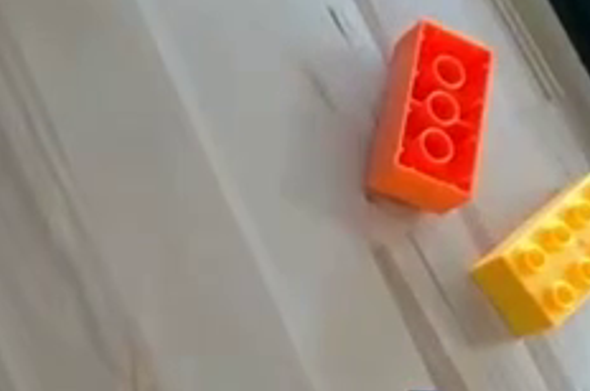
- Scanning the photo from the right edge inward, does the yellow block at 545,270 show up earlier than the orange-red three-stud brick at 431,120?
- yes
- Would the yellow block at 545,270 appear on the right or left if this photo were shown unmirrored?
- right
